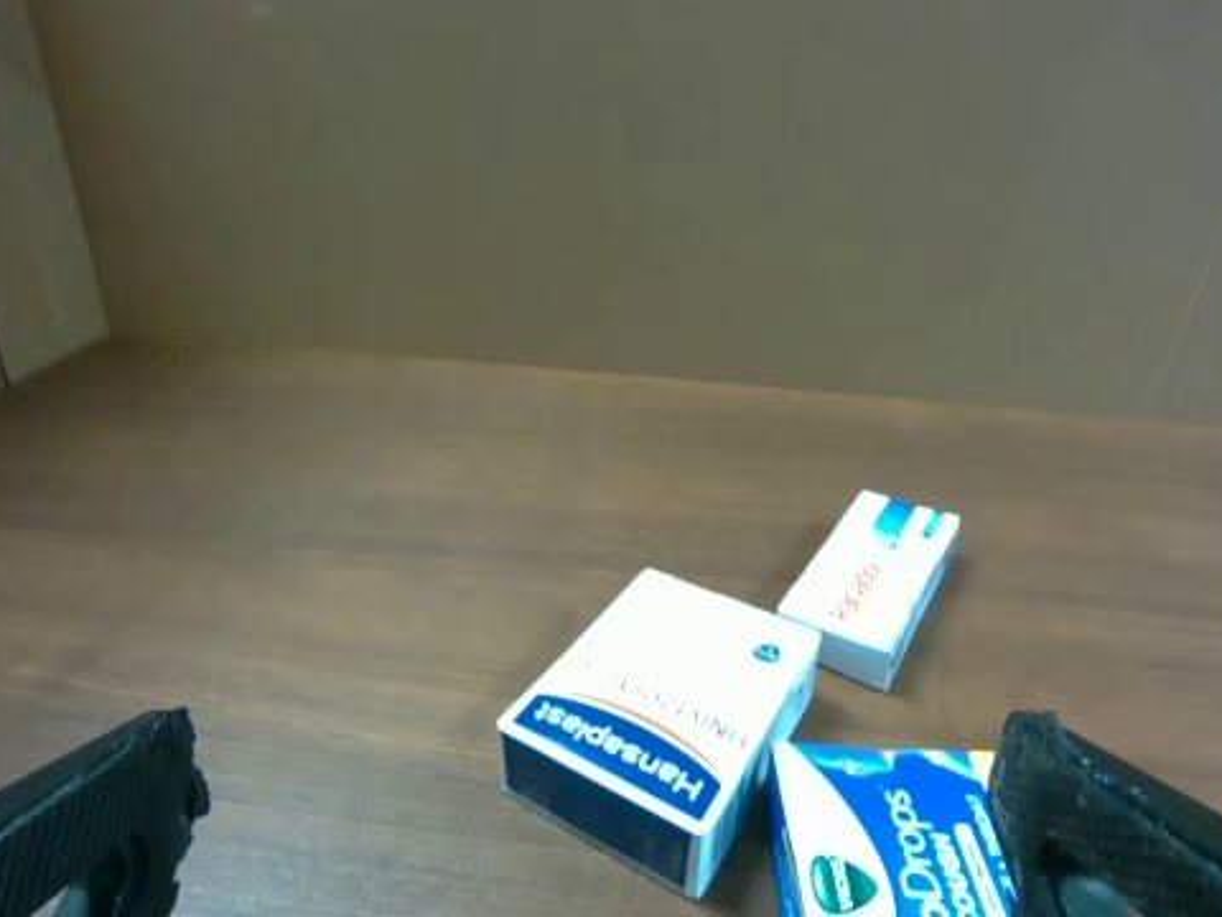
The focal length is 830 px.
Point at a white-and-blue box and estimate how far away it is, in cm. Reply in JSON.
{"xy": [663, 714], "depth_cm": 28.3}
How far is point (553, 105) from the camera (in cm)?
54.2
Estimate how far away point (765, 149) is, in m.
0.531
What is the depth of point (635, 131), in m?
0.541
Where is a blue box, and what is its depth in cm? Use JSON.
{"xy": [892, 829], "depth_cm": 25.4}
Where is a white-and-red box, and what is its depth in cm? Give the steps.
Pixel: (871, 587)
Opposite edges: (815, 553), (927, 608)
Apparent size = √((927 - 815)² + (608 - 553)²) = 125 px
Physical size ≈ 5.4 cm
Distance = focal length × physical size / apparent size = 830 × 5.4 / 125 = 35.9 cm
